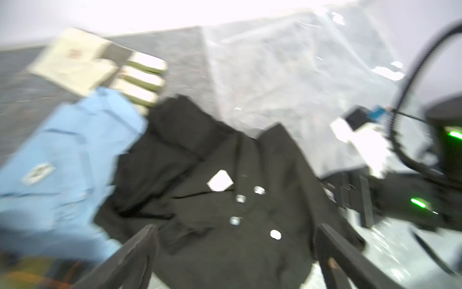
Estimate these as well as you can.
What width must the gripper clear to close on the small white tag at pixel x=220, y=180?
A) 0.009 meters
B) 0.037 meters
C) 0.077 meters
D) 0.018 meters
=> B) 0.037 meters
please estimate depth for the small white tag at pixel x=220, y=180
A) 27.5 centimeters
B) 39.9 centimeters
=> A) 27.5 centimeters
